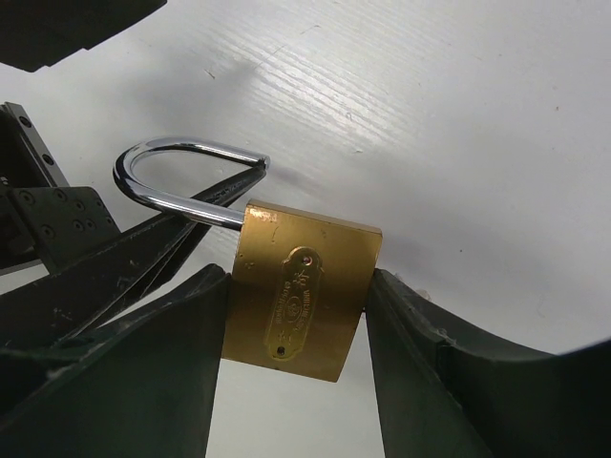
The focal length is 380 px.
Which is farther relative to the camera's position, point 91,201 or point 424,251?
point 424,251

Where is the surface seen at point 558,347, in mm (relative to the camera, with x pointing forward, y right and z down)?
(242, 167, 79)

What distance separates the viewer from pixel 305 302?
0.457ft

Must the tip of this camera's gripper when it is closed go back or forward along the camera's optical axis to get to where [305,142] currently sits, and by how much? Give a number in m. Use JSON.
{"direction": "forward", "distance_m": 0.094}

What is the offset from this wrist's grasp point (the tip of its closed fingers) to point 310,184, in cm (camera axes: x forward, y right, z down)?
(9.8, 0.8, -4.6)

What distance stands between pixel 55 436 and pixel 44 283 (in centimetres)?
7.8

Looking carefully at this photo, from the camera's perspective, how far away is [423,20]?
21.9 cm

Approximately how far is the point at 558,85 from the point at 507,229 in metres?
0.088

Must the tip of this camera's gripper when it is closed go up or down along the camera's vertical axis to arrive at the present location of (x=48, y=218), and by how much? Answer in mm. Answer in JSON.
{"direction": "up", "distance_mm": 21}

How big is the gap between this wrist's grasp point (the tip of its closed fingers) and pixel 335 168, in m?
0.112

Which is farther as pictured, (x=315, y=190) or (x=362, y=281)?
(x=315, y=190)

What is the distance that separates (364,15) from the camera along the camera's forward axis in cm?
22.4

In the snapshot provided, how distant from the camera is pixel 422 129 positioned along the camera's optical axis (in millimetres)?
230

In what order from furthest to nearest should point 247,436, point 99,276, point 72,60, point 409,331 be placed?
point 247,436 → point 72,60 → point 99,276 → point 409,331

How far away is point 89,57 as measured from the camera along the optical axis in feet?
0.835

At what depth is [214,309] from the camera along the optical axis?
0.385 ft

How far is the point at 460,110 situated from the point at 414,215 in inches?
2.72

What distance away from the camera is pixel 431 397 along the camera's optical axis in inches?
2.86

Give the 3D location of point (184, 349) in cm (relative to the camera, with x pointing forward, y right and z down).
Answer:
(8.9, -2.8, 2.9)

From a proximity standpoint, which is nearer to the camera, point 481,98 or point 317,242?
point 317,242

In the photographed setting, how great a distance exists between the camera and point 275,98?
241 millimetres

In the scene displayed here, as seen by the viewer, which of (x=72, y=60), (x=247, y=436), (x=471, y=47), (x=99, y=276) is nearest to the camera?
(x=99, y=276)

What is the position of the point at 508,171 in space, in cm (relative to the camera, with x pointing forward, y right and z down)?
(22.7, 12.5, -3.3)

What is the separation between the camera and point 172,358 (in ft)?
0.266

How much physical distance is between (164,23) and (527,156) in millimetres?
244

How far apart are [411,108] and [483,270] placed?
0.113m

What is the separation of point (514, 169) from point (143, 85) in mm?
246
